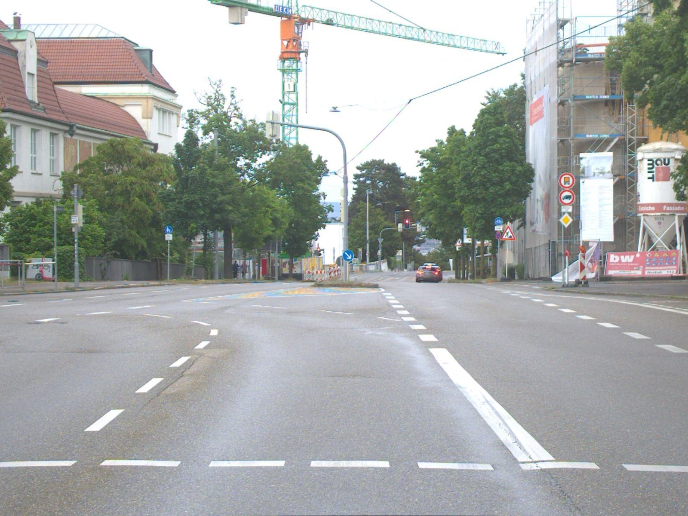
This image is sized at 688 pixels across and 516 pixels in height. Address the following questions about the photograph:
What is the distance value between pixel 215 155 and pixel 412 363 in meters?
60.6

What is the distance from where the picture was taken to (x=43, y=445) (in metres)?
10.8

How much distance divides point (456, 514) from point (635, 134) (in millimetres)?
68507

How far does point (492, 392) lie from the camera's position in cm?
1472

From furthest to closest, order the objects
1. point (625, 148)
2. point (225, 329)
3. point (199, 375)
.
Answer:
point (625, 148), point (225, 329), point (199, 375)

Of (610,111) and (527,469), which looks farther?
(610,111)

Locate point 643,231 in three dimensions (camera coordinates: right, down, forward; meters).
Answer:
(15.50, -1.33, 76.01)

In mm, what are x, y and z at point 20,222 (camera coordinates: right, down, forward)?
(-14170, -1548, 64838)

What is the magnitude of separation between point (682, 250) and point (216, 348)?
5270 cm

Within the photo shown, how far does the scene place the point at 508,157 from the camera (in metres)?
75.6

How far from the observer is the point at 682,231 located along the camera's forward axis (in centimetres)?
7082

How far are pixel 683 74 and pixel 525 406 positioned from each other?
37.5m

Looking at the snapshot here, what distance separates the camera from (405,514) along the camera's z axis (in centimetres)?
822

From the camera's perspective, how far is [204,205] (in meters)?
77.9

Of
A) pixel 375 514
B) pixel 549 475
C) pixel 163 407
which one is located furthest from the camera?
pixel 163 407

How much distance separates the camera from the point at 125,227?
79.0 m

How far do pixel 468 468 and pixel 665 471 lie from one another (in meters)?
1.35

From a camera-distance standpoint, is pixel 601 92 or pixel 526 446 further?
pixel 601 92

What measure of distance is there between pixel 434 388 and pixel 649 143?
206 feet

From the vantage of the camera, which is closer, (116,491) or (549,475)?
(116,491)

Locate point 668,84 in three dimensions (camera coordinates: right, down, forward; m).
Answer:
(10.39, -5.54, 47.00)

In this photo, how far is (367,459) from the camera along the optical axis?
10.3 metres

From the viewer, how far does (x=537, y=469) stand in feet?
32.4
